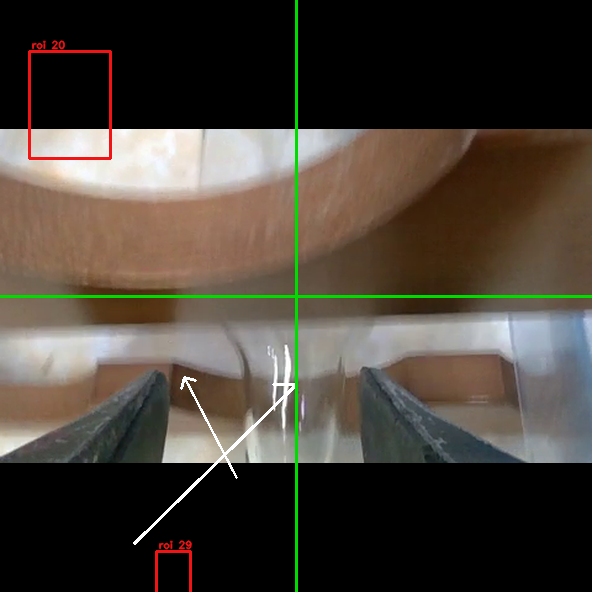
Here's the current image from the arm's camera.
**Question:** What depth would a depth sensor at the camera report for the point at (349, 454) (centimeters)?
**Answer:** 18.4 cm

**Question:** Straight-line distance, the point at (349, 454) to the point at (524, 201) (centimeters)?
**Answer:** 14.4 cm

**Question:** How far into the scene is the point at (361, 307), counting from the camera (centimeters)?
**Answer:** 7.5 cm

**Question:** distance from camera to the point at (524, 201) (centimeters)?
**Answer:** 5.6 cm

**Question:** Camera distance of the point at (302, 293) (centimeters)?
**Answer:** 7.2 cm

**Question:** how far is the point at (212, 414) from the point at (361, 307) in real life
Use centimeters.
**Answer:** 10.2 cm

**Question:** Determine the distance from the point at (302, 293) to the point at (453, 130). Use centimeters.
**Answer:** 2.9 cm

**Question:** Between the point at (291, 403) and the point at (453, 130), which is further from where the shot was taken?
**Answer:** the point at (291, 403)

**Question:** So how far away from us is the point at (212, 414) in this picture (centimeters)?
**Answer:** 16.4 cm

